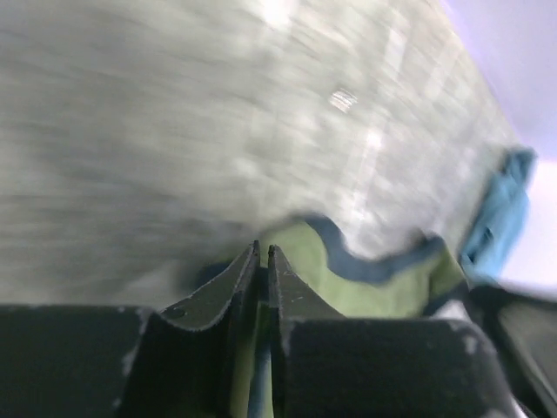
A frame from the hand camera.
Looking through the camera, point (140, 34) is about 10.5 centimetres away.
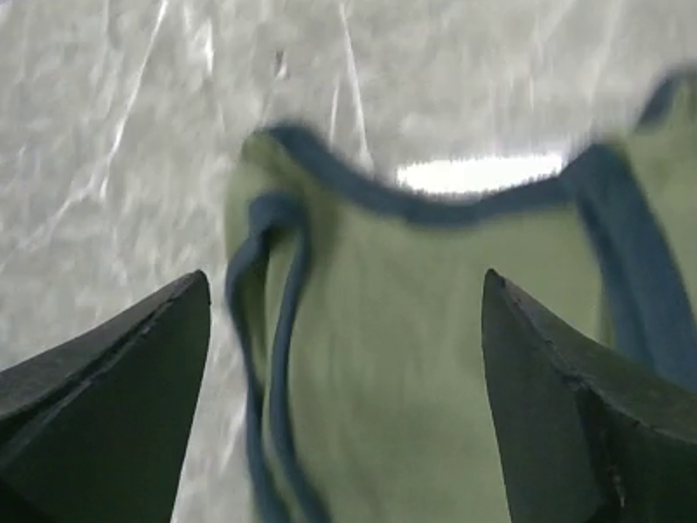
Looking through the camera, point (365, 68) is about 31.2 centimetres away.
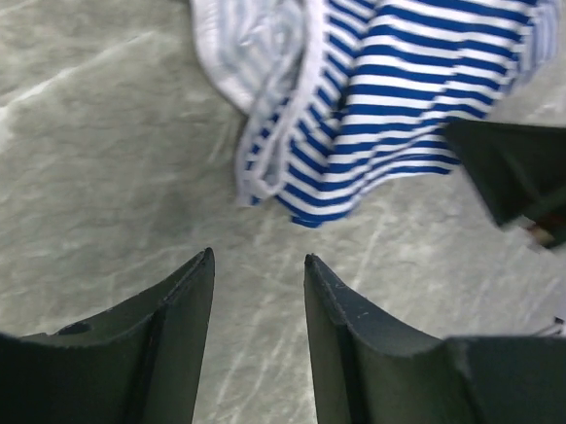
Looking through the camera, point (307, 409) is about 31.8 centimetres away.
